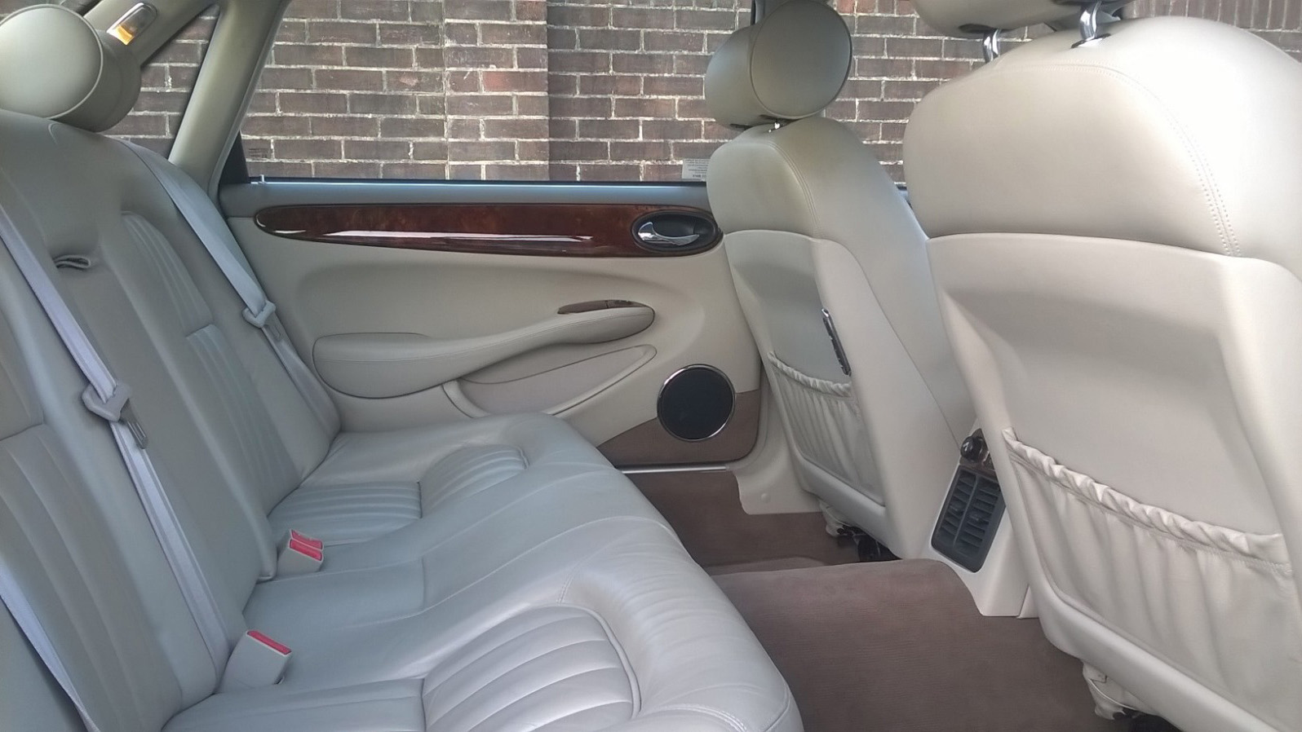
Prompt: Is the seat belt near <238, 279> more than 0.02 meters in width?
Response: yes

Prompt: How long is the door panel near <502, 302>, as best you can tell in m?
Response: It's 0.9 meters long.

Prompt: Work out how long the burl wood trim near <476, 227> is. Measure in m.
Response: I'd guess 0.8 meters.

